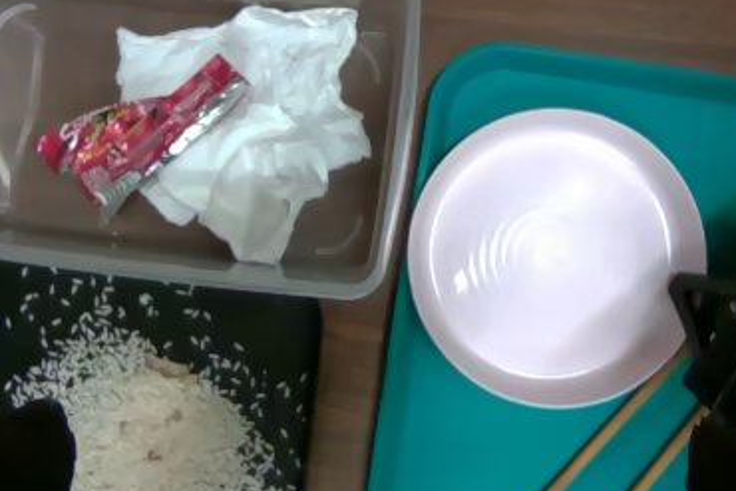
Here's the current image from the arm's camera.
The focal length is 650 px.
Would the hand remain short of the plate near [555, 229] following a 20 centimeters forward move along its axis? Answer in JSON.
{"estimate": true}
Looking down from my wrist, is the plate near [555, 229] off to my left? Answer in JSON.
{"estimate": false}
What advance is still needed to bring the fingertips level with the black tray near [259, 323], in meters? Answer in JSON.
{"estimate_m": 0.278}
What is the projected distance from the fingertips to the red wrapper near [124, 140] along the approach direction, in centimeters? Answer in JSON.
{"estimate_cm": 31.1}
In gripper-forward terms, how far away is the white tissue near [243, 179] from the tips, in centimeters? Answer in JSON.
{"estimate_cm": 30.8}
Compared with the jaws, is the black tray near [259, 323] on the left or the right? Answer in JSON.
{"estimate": "left"}
